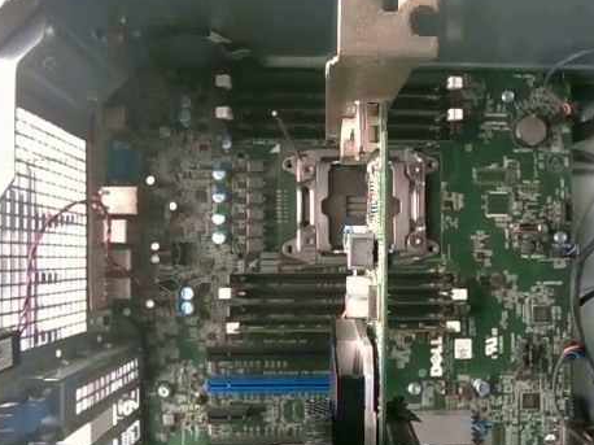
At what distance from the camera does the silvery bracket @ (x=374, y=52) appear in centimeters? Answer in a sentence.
The depth is 11.4 cm.
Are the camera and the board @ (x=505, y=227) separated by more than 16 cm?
Yes
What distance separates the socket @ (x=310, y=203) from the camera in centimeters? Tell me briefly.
33.6 cm.
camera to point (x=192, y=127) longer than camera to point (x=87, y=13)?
Yes
